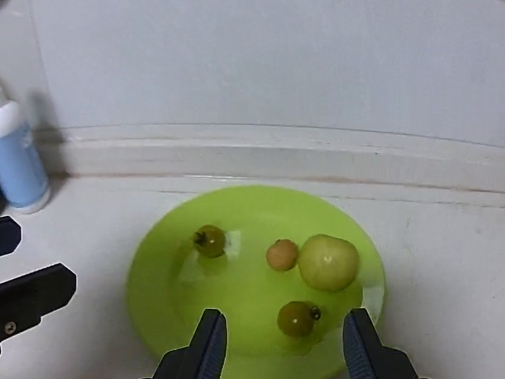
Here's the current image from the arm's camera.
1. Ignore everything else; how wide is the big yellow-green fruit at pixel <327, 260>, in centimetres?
5.0 cm.
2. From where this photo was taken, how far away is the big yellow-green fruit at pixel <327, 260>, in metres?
0.292 m.
